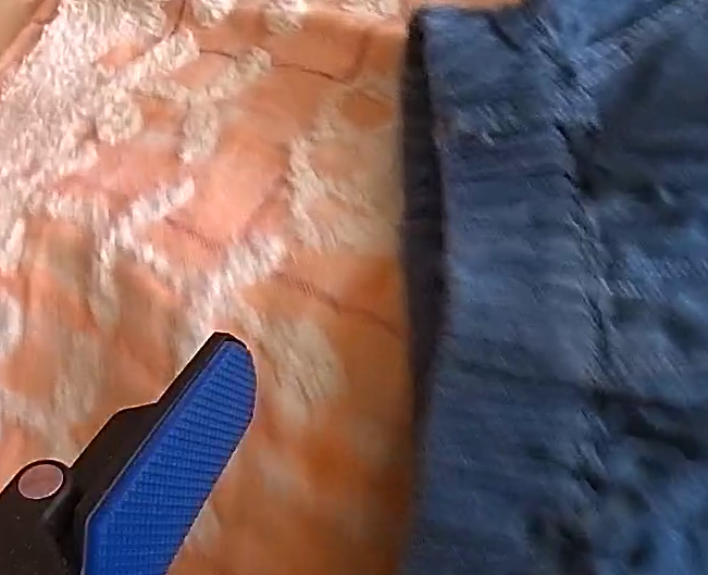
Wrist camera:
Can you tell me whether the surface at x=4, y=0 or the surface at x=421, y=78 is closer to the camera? surface at x=421, y=78
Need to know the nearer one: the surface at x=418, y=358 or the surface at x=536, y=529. surface at x=536, y=529
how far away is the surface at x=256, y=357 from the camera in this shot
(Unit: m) 0.161
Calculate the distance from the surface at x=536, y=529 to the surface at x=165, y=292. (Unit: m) 0.104
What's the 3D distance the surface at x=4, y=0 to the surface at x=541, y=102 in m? 0.248
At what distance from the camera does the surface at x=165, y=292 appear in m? 0.169
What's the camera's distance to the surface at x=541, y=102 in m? 0.167
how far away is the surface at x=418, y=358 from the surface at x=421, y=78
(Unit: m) 0.081
